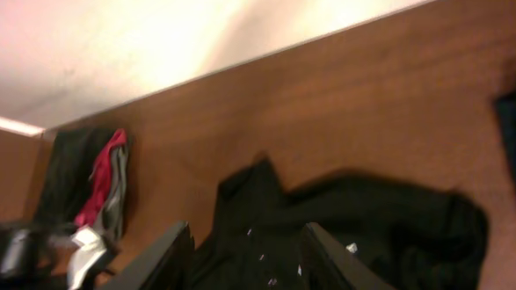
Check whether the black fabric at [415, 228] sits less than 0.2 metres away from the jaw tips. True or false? false
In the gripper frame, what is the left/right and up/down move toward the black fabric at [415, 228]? 0.212 metres right, then 0.187 metres down
